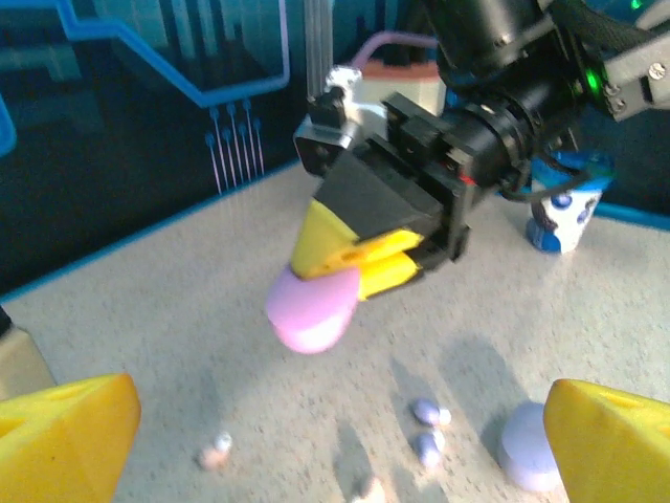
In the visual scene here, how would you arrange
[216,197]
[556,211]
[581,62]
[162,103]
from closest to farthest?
[581,62] → [556,211] → [162,103] → [216,197]

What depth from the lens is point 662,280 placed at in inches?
17.88

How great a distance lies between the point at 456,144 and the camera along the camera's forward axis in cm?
19.6

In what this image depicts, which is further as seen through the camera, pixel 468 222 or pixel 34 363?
pixel 468 222

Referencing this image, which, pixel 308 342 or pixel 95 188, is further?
pixel 95 188

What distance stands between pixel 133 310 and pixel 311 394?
22.3cm

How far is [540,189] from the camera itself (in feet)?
1.572

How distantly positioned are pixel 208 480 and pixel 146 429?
71 mm

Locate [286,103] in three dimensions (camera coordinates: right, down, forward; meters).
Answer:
(-0.094, -0.285, 0.788)

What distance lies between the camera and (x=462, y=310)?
41.9 centimetres

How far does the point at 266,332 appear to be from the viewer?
0.397 m

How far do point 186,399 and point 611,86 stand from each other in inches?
14.01

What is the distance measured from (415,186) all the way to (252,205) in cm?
47.5

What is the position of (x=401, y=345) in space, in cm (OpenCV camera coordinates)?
(6.2, 8.7, 37.8)

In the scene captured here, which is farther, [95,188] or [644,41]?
[95,188]

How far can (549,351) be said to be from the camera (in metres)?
0.367

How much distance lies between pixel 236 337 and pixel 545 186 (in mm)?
384

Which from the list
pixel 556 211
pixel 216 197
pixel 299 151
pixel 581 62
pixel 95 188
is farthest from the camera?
pixel 216 197

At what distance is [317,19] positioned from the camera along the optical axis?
0.762 m

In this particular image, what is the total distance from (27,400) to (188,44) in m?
0.628

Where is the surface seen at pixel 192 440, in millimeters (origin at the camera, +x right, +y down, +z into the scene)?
(-105, 140, 299)

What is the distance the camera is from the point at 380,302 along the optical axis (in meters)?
0.433

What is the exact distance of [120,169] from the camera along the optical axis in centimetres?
55.5
